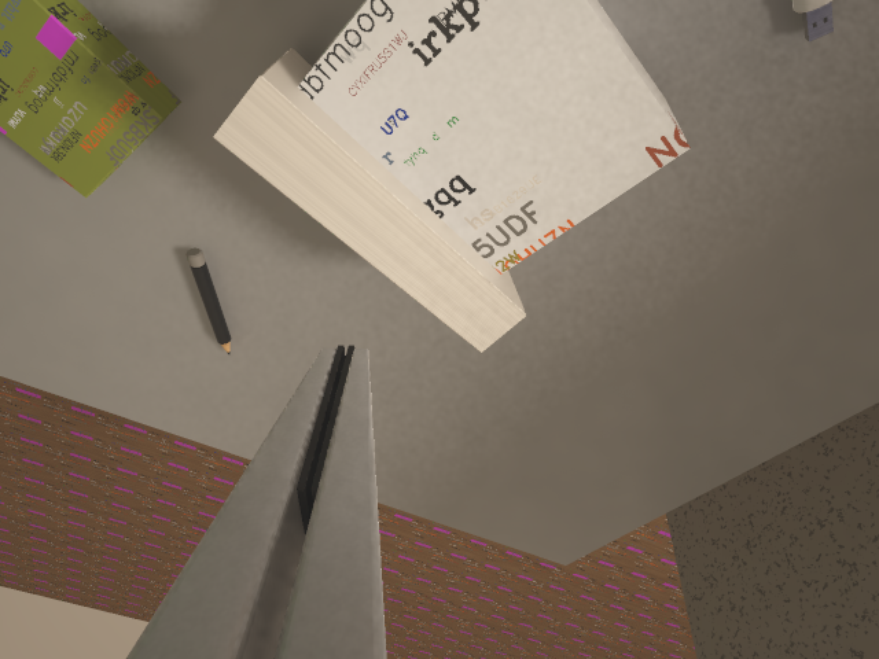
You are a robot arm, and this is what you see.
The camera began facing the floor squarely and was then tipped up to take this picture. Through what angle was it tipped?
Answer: Approx. 45°.
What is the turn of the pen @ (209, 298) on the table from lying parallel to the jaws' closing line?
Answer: Approx. 89°.
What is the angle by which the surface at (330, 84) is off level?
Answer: Approx. 0°.
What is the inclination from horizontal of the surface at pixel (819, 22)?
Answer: Approx. 0°.
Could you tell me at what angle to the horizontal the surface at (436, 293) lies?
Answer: Approx. 15°.
